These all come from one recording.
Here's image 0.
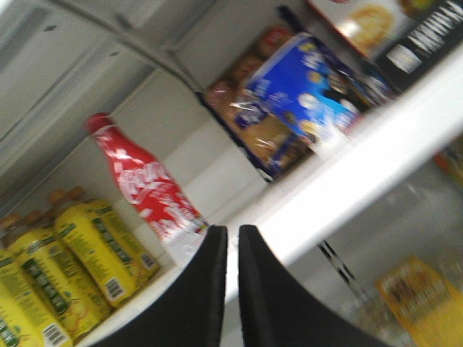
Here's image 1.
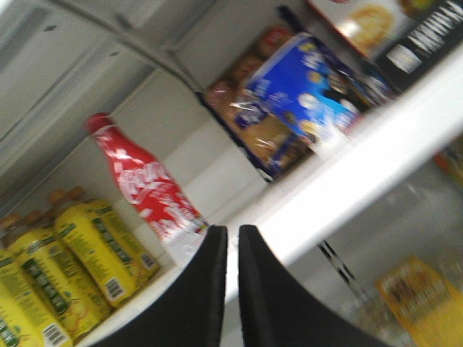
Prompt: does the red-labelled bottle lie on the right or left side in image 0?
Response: left

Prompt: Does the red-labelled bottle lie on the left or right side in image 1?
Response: left

